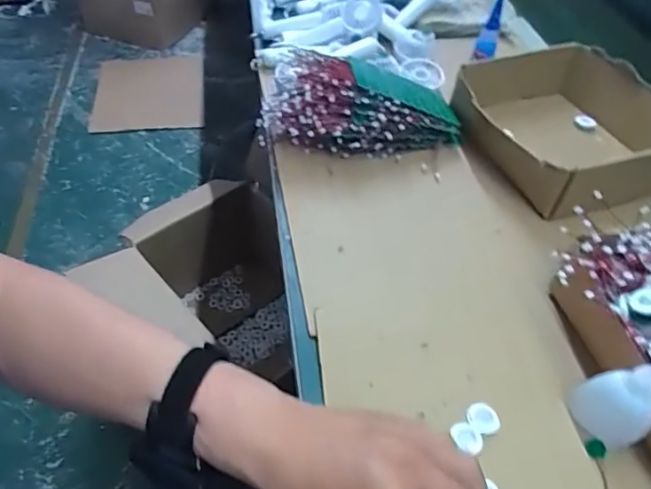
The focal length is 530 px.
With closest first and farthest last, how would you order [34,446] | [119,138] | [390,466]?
[390,466] < [34,446] < [119,138]

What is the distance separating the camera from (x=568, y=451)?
42.6 centimetres

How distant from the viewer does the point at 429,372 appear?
0.459 m

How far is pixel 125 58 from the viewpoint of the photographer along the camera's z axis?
213.5cm

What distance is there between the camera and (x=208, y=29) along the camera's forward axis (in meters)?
2.443

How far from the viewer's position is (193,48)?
2235 millimetres

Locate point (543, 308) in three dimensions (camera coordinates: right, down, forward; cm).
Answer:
(19.6, 5.8, 52.5)

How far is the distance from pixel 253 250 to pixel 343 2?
699 mm

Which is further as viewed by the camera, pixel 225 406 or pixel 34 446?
pixel 34 446

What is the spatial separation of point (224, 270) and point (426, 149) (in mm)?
833

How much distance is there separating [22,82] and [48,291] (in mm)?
1940

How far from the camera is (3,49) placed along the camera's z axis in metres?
2.055

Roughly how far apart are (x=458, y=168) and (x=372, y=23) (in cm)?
27.2

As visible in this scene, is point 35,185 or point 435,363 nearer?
point 435,363

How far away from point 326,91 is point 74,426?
0.922 meters

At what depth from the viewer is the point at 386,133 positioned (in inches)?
24.25

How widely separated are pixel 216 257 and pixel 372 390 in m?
0.962

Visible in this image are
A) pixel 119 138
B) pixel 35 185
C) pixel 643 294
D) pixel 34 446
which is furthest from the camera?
pixel 119 138

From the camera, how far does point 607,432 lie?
425 millimetres

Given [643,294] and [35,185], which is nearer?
[643,294]

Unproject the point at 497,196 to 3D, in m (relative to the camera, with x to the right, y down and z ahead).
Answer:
(0.181, -0.053, 0.609)

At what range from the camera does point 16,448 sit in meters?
1.051

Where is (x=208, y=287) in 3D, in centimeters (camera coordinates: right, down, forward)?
(-31.1, 11.1, 135.6)
